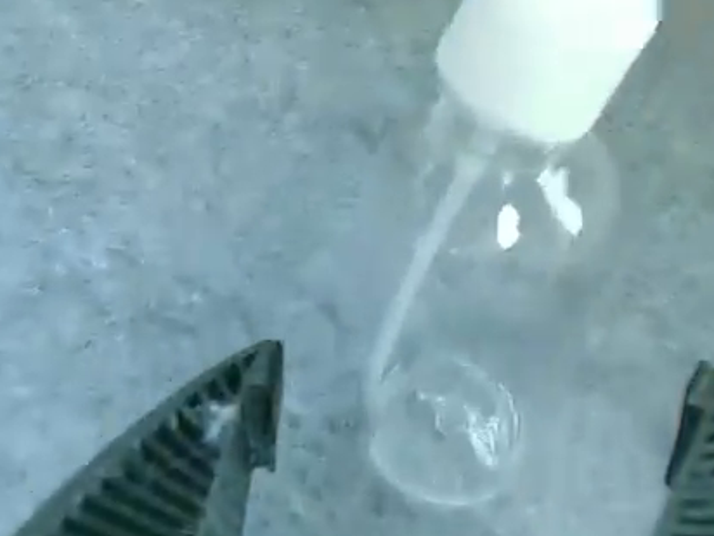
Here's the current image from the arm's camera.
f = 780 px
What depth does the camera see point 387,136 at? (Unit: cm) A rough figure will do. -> 25 cm
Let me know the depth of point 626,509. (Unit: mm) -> 176 mm
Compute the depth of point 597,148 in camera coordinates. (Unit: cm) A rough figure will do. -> 25 cm
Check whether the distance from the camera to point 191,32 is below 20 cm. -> No
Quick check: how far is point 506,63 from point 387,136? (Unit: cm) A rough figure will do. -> 15 cm
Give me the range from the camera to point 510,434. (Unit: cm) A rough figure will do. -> 19 cm
